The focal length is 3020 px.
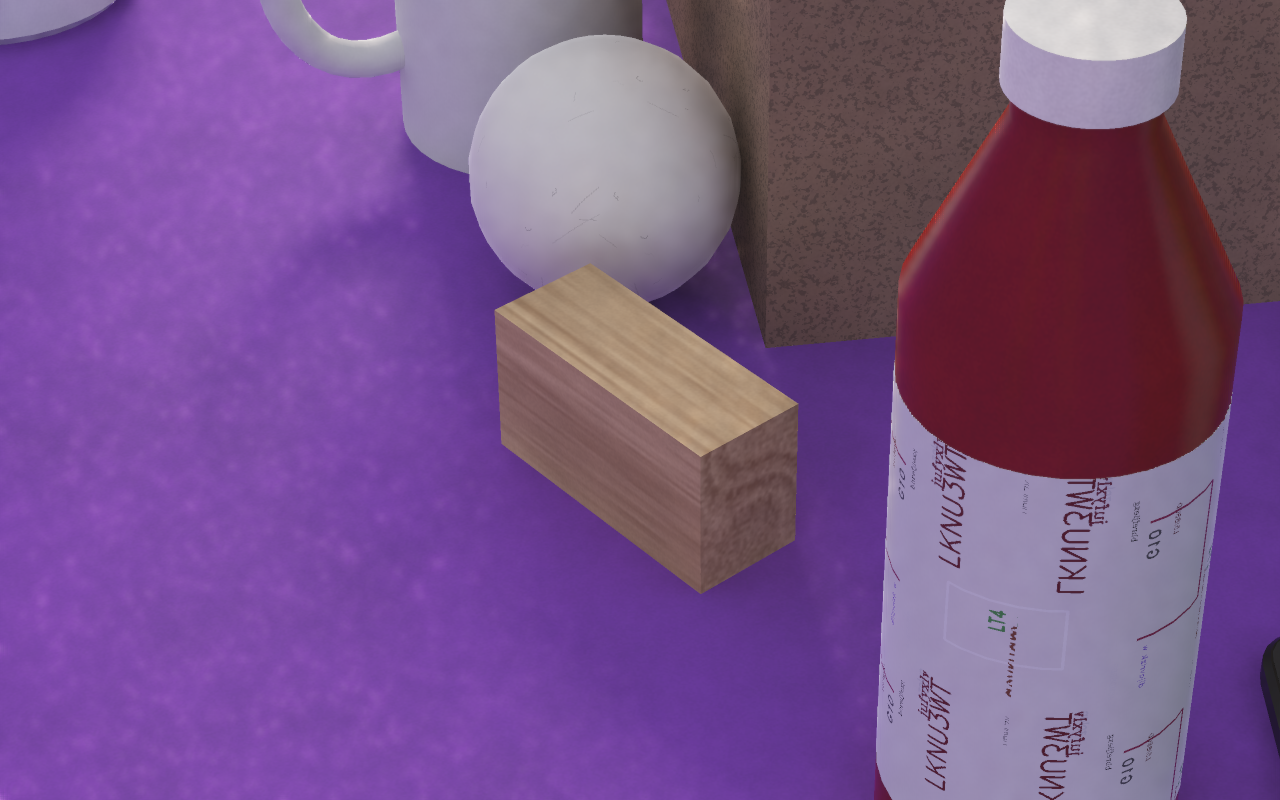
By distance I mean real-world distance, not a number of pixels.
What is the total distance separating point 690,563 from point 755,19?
0.132 m

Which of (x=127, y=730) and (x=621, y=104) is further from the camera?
(x=621, y=104)

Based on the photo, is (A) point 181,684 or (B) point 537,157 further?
(B) point 537,157

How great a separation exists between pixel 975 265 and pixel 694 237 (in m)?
0.212

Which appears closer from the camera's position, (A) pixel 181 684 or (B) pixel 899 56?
(A) pixel 181 684

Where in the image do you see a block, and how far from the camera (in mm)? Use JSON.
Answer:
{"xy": [648, 426], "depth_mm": 652}

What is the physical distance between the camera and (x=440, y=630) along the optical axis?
65.5cm

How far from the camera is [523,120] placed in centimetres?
71.2

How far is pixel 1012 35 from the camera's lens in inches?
19.47

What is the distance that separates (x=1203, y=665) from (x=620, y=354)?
5.66 inches

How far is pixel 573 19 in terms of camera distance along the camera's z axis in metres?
0.772

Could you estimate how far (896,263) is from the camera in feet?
2.381

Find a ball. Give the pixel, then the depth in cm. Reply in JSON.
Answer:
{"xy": [605, 166], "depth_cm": 70.4}

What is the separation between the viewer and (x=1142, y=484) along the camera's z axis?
1.713ft

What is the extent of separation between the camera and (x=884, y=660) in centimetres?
58.0

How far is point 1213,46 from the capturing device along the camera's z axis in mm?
700

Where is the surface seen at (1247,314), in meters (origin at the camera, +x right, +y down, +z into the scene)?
(0.150, -0.021, 0.744)

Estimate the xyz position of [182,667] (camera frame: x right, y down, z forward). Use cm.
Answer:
(-9.8, 5.7, 64.7)

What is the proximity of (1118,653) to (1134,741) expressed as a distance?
25 millimetres
